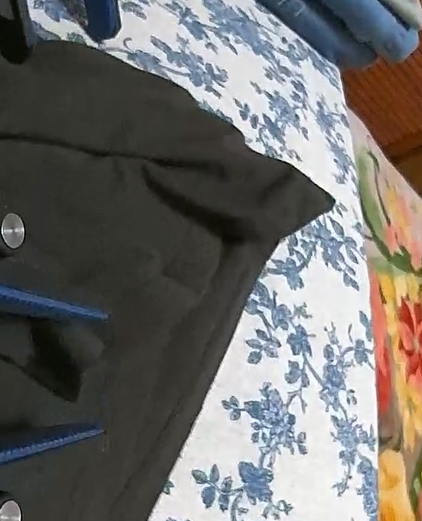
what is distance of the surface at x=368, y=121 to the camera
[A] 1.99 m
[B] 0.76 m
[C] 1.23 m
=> [C]
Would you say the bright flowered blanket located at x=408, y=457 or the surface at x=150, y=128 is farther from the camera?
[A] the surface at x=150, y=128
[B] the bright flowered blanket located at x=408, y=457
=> [B]
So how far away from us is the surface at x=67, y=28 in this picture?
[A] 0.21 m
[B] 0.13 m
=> [A]
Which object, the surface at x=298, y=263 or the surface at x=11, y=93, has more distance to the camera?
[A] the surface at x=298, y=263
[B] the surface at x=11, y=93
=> [A]
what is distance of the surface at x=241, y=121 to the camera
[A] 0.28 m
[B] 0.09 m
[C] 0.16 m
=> [A]
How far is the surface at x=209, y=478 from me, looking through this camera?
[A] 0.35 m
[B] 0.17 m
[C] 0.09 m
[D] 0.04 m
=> [B]
